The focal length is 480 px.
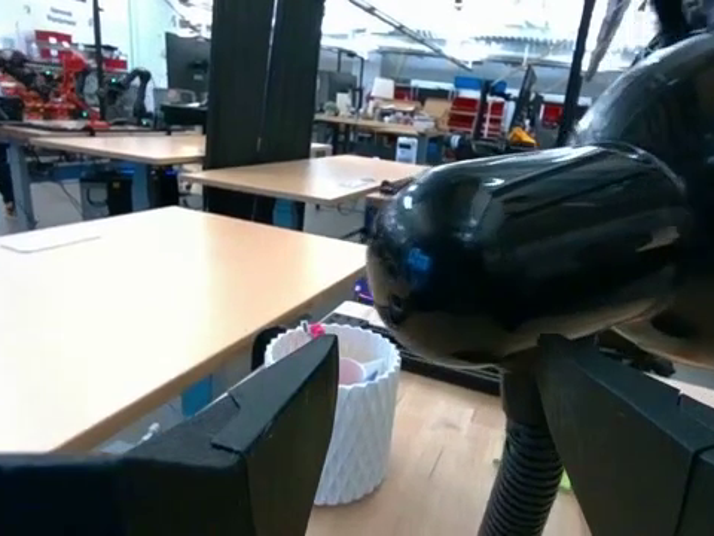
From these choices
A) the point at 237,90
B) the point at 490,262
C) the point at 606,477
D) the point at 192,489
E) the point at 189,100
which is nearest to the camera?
the point at 192,489

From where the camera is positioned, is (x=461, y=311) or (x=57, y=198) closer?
(x=461, y=311)

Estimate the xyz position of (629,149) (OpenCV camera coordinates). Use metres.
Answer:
(0.074, -0.032, 0.124)

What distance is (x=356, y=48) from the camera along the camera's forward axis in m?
4.80

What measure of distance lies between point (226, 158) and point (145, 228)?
1131 mm

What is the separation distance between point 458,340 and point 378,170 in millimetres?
2667

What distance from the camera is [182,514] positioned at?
0.144 feet

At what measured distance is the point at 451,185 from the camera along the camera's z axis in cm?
11.6

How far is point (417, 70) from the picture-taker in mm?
4753

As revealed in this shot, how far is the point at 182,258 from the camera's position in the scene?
102.4 cm

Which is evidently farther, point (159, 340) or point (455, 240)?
point (159, 340)

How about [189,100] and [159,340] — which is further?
[189,100]

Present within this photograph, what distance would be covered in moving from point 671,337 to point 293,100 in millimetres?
2701

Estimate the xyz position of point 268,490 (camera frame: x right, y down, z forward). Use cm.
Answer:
(-1.2, 2.9, 6.5)

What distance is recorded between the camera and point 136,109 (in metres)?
3.42

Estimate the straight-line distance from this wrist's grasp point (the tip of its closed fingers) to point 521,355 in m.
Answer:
0.02

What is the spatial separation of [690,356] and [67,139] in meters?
2.84

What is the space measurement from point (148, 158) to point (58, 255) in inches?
51.57

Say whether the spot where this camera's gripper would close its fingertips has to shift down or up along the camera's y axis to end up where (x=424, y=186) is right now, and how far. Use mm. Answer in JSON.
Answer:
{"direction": "up", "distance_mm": 40}

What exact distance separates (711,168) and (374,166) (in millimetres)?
2866

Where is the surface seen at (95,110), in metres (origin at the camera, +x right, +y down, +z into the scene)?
(-1.673, -1.010, 3.248)

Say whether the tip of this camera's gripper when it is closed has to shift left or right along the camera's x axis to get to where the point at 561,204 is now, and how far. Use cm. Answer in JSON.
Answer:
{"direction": "right", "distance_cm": 2.9}

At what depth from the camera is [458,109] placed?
4184 mm

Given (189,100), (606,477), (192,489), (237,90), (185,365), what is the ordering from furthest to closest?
(189,100), (237,90), (185,365), (606,477), (192,489)

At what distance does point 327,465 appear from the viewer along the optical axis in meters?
0.39

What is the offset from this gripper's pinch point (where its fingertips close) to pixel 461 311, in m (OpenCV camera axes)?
(0.004, -0.010, 0.001)

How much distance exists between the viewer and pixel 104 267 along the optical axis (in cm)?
94.2
